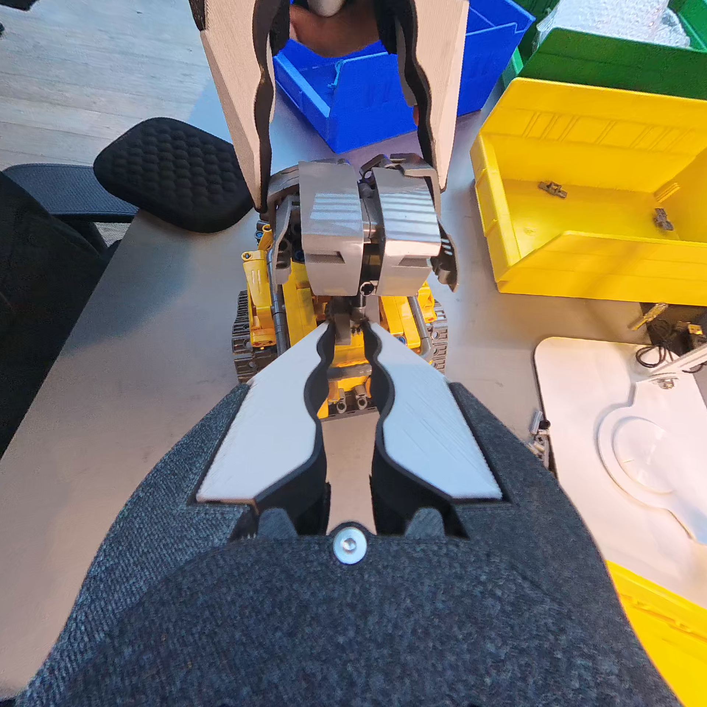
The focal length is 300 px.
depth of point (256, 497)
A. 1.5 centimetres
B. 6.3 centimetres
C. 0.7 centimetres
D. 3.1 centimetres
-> B. 6.3 centimetres
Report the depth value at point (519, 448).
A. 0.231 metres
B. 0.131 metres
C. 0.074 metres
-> C. 0.074 metres
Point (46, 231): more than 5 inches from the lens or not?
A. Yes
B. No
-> A. Yes
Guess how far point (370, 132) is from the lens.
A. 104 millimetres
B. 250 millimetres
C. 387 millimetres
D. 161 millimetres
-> C. 387 millimetres
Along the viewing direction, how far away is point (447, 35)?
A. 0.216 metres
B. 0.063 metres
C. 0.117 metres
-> C. 0.117 metres
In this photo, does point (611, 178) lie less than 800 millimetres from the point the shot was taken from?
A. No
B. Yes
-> B. Yes
